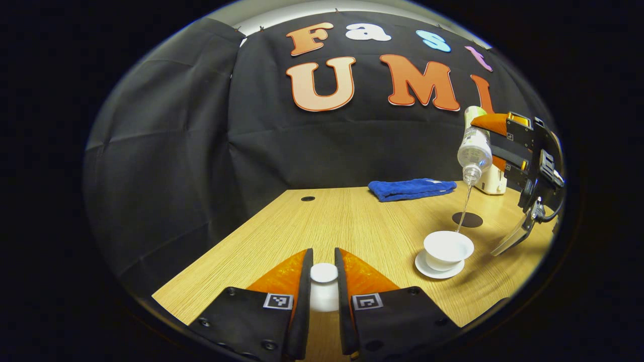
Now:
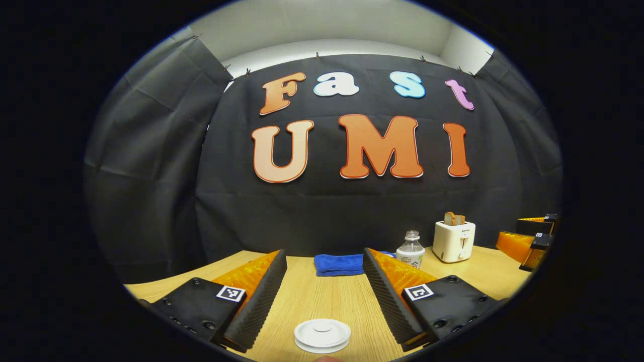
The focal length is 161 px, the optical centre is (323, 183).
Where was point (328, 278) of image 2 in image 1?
[392, 203]
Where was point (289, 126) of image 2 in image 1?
[328, 62]
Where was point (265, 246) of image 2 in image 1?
[313, 179]
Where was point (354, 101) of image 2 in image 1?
[389, 46]
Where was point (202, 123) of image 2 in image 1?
[225, 73]
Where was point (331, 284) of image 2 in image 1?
[399, 208]
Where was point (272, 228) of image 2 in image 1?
[322, 160]
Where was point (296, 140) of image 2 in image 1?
[339, 72]
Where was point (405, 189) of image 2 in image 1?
[446, 119]
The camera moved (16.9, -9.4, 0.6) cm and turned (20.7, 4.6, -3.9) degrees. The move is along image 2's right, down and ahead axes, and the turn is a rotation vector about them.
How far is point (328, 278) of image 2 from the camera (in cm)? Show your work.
Match in image 1: (392, 203)
Lens distortion: too large to triangulate
Estimated depth ≈ 46.3 cm
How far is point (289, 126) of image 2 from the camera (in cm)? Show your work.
Match in image 1: (328, 62)
Lens distortion: too large to triangulate
Estimated depth ≈ 70.1 cm
